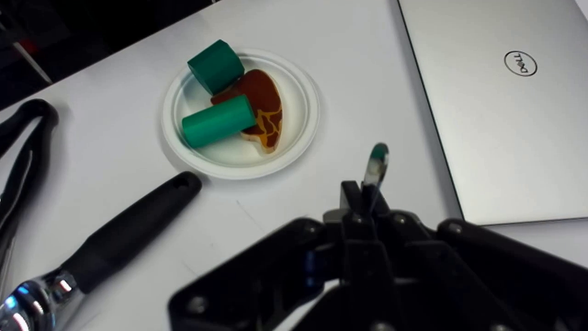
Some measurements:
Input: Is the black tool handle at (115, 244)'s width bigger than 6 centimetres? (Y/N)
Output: N
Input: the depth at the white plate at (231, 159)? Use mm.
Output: approximately 317 millimetres
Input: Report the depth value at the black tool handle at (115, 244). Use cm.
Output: approximately 25.8 centimetres
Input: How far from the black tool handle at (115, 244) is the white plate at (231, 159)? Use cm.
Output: approximately 11.8 centimetres
